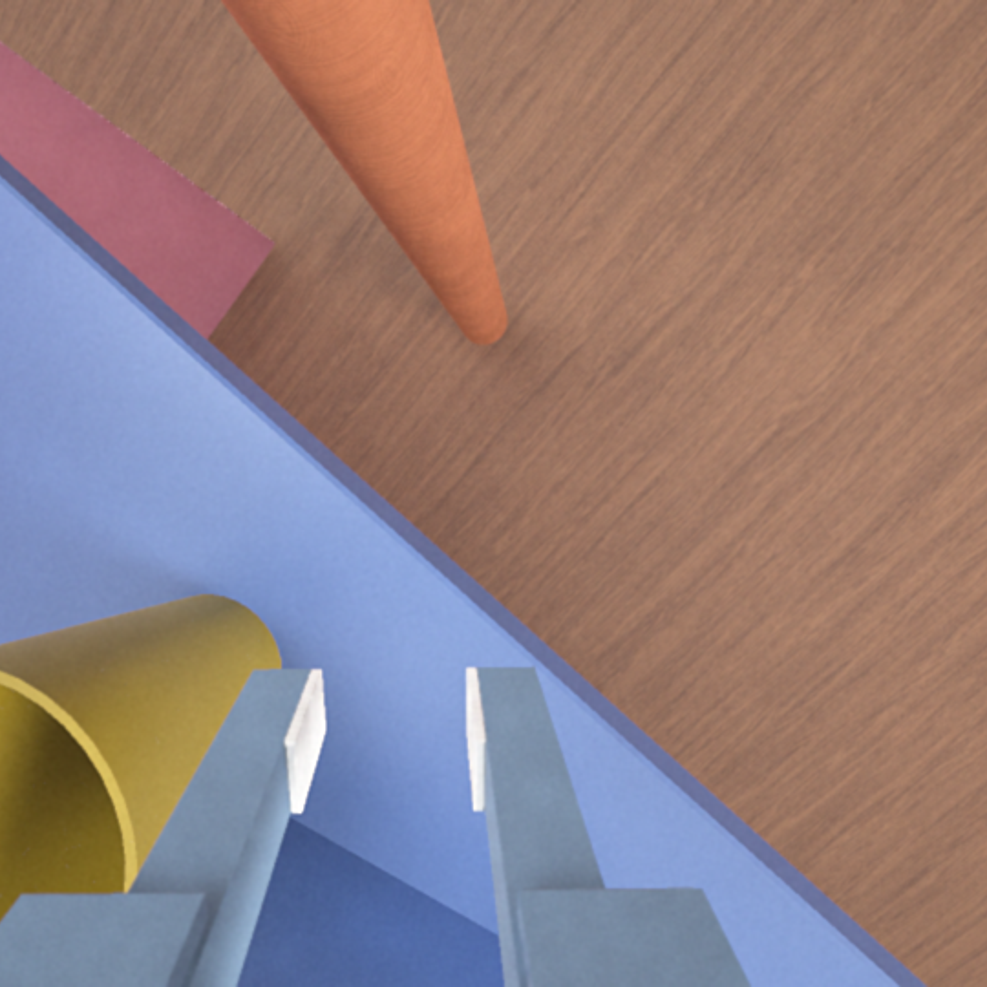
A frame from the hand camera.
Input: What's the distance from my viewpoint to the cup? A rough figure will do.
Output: about 19 cm
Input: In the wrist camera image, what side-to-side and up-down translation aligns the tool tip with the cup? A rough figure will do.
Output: 13 cm to the left; 6 cm down
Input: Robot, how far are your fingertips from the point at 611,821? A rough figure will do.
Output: about 14 cm
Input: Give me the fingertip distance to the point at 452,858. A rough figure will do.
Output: about 14 cm
